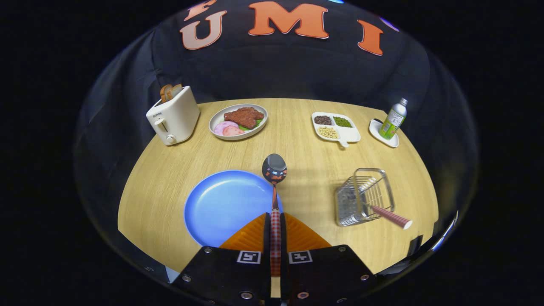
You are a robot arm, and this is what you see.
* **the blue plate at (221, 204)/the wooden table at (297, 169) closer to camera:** the blue plate
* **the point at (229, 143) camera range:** 39.9 centimeters
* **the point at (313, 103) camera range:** 56.9 centimeters
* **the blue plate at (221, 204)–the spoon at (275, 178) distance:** 15.3 centimeters
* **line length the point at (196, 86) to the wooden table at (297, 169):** 79.8 centimeters
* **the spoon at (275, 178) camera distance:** 19.7 centimeters
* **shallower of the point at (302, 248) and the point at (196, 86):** the point at (302, 248)
